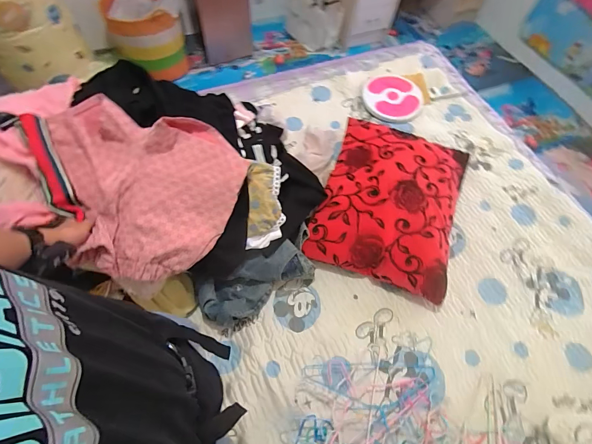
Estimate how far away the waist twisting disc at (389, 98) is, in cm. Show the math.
Edges: (361, 98), (423, 98)
Actual size ≈ 26.9 cm
Size in the image = 423 - 361 = 62 px
Focal length ≈ 320 px
Distance from the camera = focal length × actual size / size in the image = 320 × 26.9 / 62 = 138.8 cm
